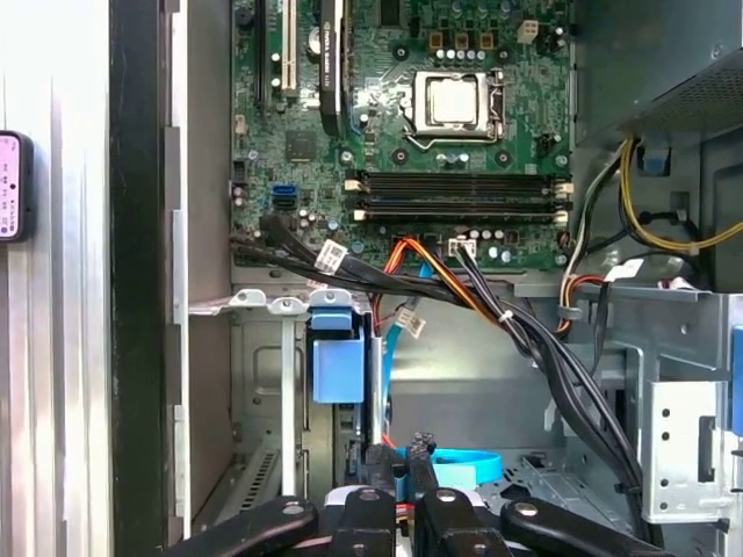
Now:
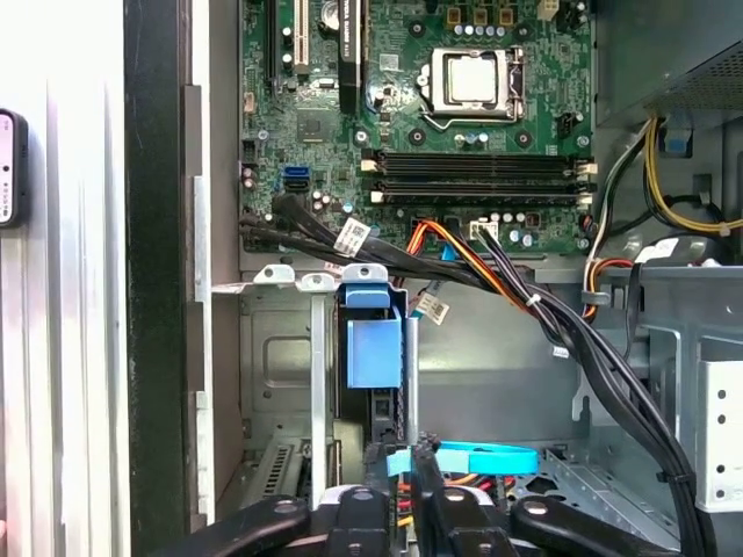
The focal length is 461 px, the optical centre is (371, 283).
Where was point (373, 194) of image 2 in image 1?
[356, 212]
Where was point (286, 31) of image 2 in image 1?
[274, 57]
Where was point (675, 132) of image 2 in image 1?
[652, 152]
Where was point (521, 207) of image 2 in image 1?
[500, 224]
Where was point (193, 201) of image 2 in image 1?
[172, 232]
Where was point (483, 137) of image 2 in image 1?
[464, 157]
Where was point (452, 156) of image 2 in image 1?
[433, 175]
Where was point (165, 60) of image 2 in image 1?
[146, 106]
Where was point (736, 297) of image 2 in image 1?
[690, 318]
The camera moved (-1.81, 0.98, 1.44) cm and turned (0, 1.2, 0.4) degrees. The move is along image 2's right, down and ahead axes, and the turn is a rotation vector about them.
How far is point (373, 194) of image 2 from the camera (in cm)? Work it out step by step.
In image 1: (356, 212)
Lens distortion: small
With the camera's turn undone = (356, 212) rotated by (0, -1.2, -0.4) degrees = (346, 212)
Disparity in x = 346 - 373 = -27 px
Pixels from centre = 346 - 371 = -25 px
Depth = (focal length × move right - pixels from centre × move ahead) / disparity = (461 × (-1.81) - (-25) × 1.44) / (-27) = (-834.41 - (-36)) / (-27) = -798.41 / (-27) = 29.6 cm
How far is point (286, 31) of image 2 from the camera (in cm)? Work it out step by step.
In image 1: (274, 57)
Lens distortion: small
With the camera's turn undone = (274, 57) rotated by (0, -1.2, -0.4) degrees = (262, 57)
Disparity in y = 57 - 31 = 26 px
Pixels from centre = 57 - 283 = -226 px
Depth = (focal length × move down - pixels from centre × move ahead) / disparity = (461 × 0.98 - (-226) × 1.44) / 26 = (451.78 - (-325.44)) / 26 = 777.22 / 26 = 29.9 cm
